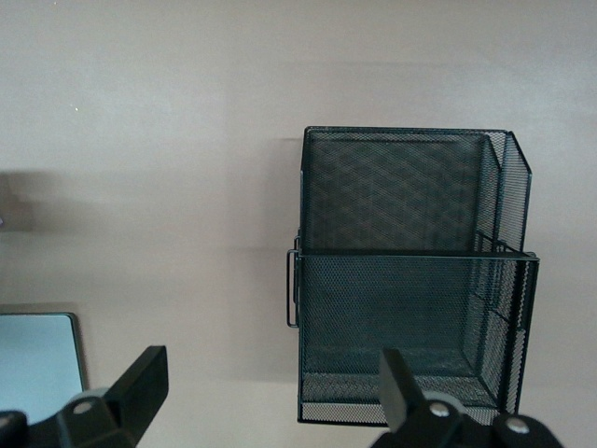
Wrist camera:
Looking down from my wrist, is the basket near (425, 273) off to my left?

No

How far should the end effector advance along its axis to be level with the basket near (425, 273)? No need to be exact. Write numbers in words.

Fourteen inches

